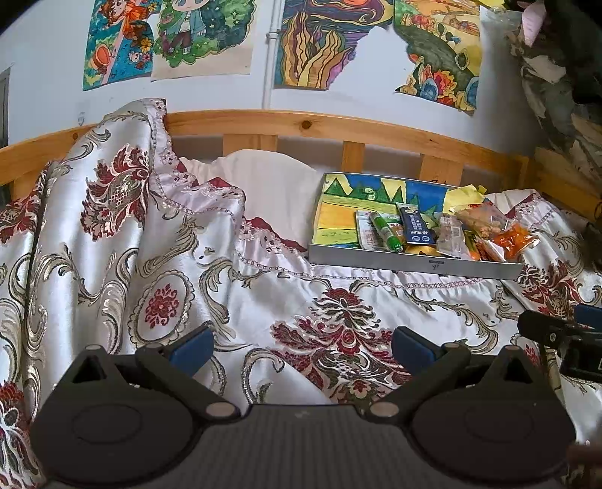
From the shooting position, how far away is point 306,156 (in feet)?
1.915

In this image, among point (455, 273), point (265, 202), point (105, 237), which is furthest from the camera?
point (265, 202)

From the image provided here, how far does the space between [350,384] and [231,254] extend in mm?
201

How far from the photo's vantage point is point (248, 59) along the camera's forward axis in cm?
50.7

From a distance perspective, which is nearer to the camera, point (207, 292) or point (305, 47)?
point (207, 292)

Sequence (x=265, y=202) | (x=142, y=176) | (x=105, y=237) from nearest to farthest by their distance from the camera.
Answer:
1. (x=105, y=237)
2. (x=142, y=176)
3. (x=265, y=202)

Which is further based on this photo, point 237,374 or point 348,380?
point 348,380

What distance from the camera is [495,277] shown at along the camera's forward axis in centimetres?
36.1

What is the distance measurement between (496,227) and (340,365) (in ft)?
1.158

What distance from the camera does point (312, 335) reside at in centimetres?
27.4

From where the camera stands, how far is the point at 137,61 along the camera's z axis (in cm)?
47.1

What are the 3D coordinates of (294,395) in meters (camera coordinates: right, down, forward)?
(-0.006, 0.089, 0.170)

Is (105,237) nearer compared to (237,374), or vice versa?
(237,374)

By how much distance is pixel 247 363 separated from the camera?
18.5 centimetres

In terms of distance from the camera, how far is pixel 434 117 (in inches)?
22.82

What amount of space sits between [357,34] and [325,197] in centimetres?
41.2

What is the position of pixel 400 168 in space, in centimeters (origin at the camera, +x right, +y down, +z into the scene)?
(22.6, -21.8, 60.2)

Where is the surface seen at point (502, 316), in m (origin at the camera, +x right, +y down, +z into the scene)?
(0.253, 0.070, 0.285)

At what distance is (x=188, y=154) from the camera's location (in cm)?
56.2

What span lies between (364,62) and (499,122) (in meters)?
0.418

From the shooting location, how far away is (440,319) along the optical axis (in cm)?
29.9

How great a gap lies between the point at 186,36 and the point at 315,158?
45.3 centimetres

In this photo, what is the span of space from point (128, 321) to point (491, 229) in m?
0.504
